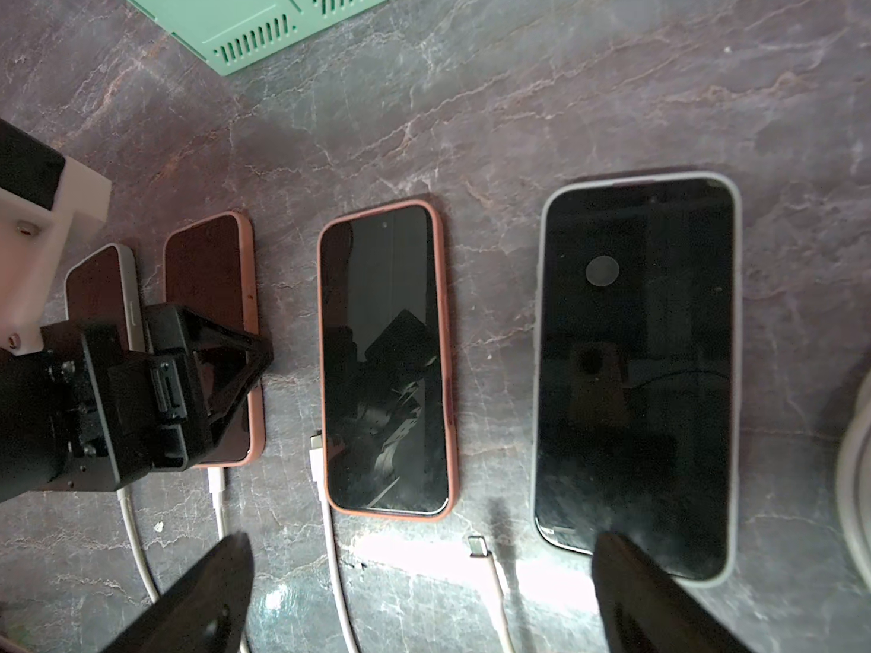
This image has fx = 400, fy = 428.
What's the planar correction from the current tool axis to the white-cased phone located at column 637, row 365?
Right by 8.9 centimetres, then up by 0.4 centimetres
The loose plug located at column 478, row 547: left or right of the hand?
Right
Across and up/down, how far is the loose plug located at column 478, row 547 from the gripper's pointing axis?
Right by 2.6 centimetres, then down by 6.7 centimetres
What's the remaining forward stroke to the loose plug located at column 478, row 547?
Roughly 5.3 centimetres
